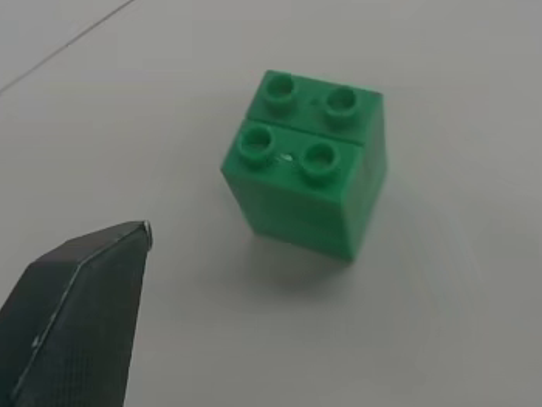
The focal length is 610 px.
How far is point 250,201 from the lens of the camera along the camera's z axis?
16.4 centimetres

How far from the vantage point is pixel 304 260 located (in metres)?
0.172

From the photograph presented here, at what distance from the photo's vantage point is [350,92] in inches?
6.01

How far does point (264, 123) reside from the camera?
0.529ft

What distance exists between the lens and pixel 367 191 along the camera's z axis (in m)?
0.165

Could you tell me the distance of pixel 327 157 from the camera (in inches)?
5.89

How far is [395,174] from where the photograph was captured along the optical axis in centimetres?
18.0

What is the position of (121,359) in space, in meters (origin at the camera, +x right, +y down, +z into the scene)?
(-0.021, 0.022, 0.086)

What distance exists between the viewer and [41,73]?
9.62 inches

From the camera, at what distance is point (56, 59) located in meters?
0.246
